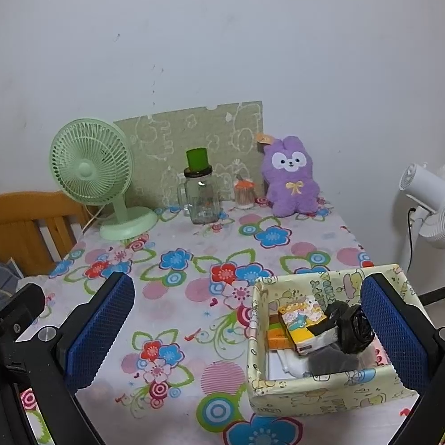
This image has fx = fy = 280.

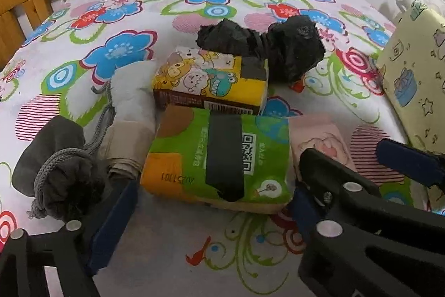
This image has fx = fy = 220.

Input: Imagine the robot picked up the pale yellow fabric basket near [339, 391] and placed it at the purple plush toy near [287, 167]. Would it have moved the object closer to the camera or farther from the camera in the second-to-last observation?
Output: Farther.
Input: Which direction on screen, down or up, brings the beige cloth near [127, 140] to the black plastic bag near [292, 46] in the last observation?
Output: Up.
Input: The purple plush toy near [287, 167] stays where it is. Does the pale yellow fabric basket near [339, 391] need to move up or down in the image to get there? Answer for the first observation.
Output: Up.
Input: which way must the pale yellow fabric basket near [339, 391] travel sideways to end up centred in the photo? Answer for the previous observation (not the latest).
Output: Left.
